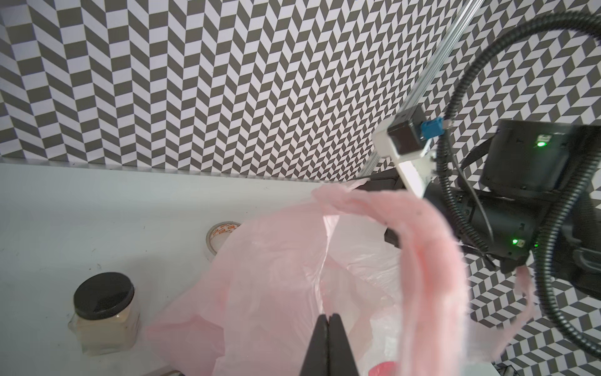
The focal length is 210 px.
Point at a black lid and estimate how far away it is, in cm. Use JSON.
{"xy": [103, 295], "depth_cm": 21.0}
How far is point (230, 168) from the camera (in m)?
0.578
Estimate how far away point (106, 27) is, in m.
0.322
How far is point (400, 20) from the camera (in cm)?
53.2
